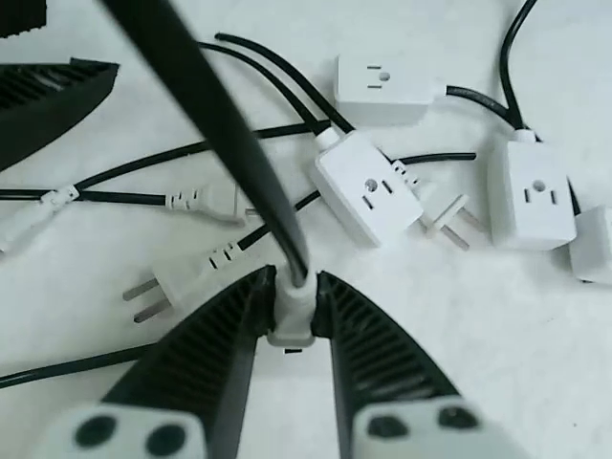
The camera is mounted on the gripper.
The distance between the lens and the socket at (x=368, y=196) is 0.197 metres.
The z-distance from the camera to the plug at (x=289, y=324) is 0.131 metres.
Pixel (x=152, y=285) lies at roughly 0.198 metres from the camera.
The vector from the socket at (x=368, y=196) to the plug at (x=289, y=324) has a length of 0.086 metres.
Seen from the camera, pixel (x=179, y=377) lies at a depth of 0.090 metres.
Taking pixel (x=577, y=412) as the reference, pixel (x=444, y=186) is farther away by 0.039 metres.
